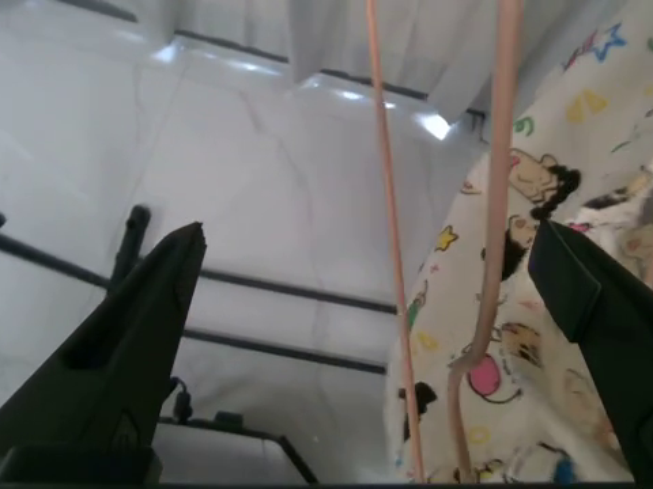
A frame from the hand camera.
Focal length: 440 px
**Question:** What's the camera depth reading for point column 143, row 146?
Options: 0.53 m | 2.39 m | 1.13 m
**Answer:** 1.13 m

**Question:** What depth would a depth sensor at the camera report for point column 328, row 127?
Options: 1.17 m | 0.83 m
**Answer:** 1.17 m

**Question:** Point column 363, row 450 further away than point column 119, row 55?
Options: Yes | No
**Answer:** No

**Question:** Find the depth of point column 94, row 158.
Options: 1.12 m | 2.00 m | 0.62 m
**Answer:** 1.12 m

